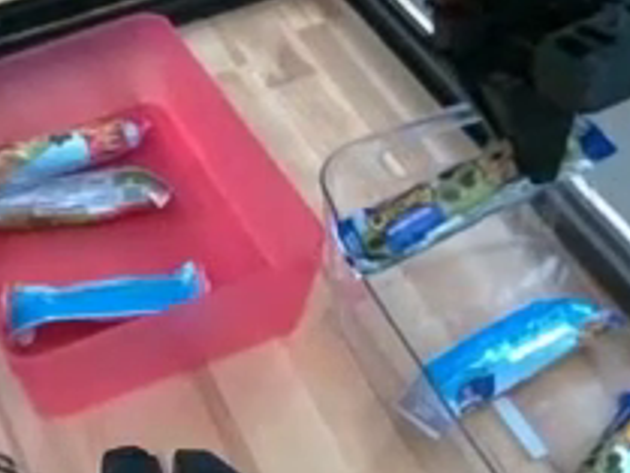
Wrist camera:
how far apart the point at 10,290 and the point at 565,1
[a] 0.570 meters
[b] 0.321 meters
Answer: b
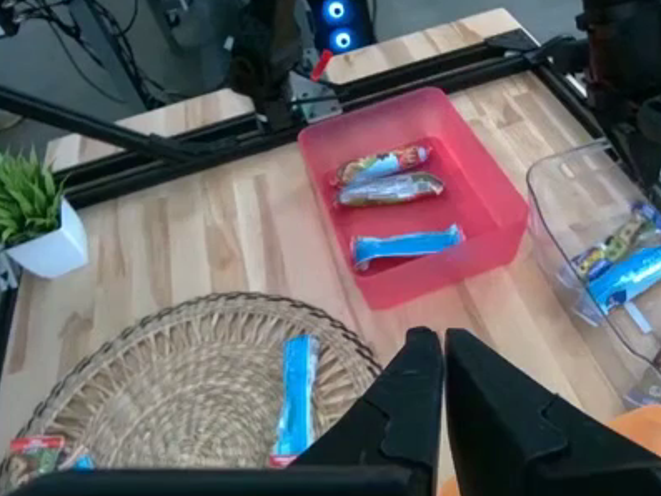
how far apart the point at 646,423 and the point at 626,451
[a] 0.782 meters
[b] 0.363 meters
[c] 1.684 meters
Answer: b
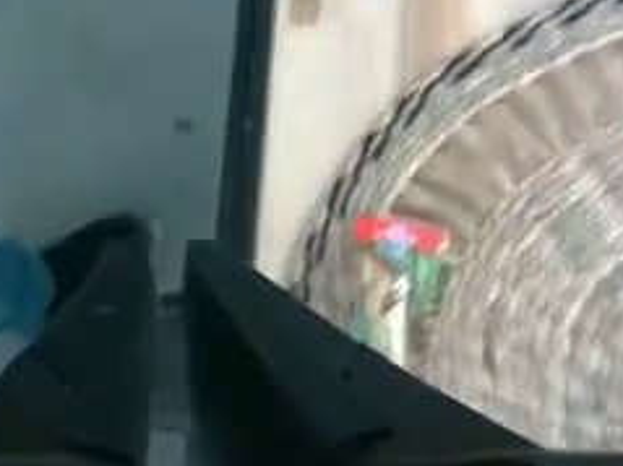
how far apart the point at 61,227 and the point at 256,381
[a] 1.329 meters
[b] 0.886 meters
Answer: a
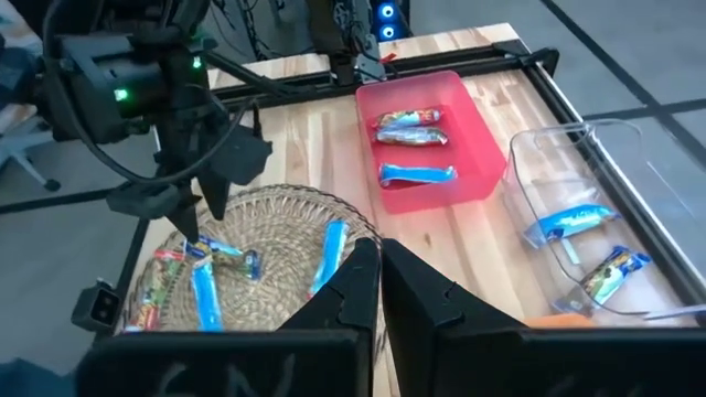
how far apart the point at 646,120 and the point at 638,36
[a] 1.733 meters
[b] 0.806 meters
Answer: b
